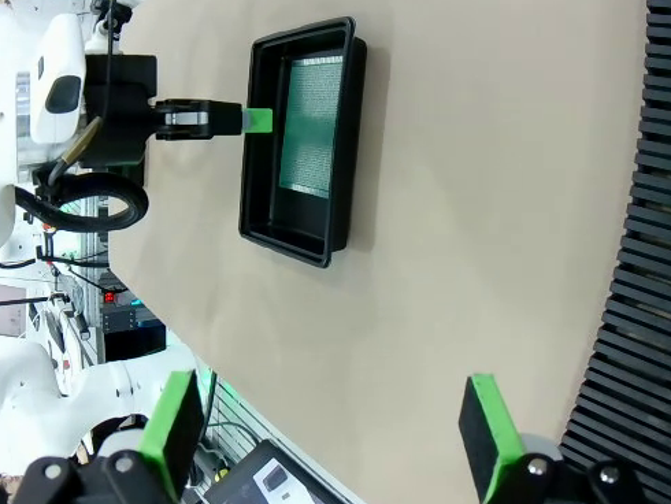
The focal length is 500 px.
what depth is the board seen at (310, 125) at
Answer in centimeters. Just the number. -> 41.9
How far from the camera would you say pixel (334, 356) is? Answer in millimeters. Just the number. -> 416
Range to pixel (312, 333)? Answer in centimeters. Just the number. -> 43.8
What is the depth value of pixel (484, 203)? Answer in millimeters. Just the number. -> 297
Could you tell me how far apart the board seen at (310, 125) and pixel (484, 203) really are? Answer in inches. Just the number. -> 7.3
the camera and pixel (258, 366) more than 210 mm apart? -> Yep
